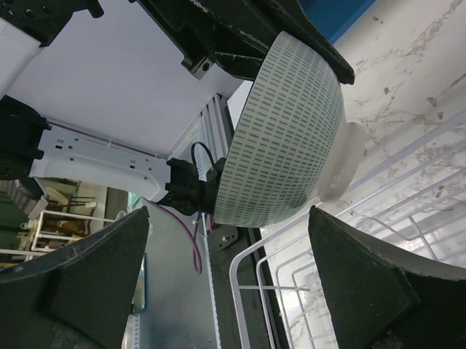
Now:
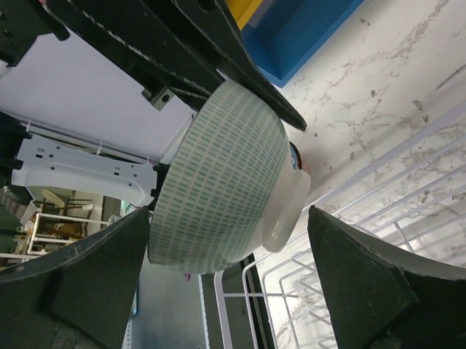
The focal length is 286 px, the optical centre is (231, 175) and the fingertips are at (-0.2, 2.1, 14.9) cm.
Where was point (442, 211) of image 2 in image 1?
[456, 205]
